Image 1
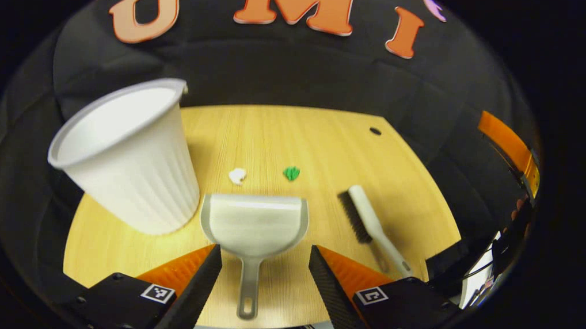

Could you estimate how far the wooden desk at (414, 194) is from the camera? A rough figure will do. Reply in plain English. The depth of the wooden desk at (414, 194) is 17 inches.
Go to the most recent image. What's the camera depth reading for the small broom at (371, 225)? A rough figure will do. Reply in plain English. The small broom at (371, 225) has a depth from the camera of 11 inches.
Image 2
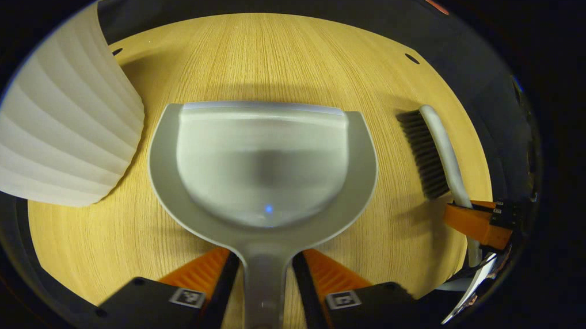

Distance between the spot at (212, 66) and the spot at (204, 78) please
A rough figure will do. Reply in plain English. Measured in 3D, the distance from the spot at (212, 66) to the spot at (204, 78) is 1 inch.
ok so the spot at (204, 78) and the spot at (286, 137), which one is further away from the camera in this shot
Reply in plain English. Of the pair the spot at (204, 78) and the spot at (286, 137), the one farther out is the spot at (204, 78).
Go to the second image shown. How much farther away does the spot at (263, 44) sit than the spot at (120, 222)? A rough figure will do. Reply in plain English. The spot at (263, 44) is more remote from the camera than the spot at (120, 222) by 4 inches.
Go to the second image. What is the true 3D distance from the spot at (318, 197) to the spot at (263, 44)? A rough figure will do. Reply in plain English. The spot at (318, 197) and the spot at (263, 44) are 10 inches apart.
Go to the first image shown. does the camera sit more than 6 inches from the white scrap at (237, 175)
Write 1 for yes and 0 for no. 1
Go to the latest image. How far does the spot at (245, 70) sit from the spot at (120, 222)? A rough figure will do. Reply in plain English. Straight-line distance, the spot at (120, 222) to the spot at (245, 70): 9 inches.
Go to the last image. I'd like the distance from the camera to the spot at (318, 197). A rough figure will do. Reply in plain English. The spot at (318, 197) appears at a camera distance of 6 inches.
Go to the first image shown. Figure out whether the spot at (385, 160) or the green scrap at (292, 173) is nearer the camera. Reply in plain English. In the comparison between the green scrap at (292, 173) and the spot at (385, 160), the closer to the camera is the green scrap at (292, 173).
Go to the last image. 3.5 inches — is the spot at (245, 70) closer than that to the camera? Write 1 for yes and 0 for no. 0
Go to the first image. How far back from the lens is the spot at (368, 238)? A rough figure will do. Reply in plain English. The z-distance from the camera to the spot at (368, 238) is 12 inches.
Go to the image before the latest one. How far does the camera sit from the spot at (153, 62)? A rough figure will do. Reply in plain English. The range from the camera to the spot at (153, 62) is 13 inches.
